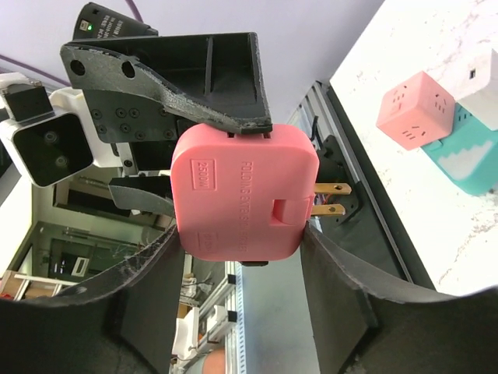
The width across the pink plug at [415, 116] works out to 8.6 centimetres.
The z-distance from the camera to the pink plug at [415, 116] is 33.9 centimetres.
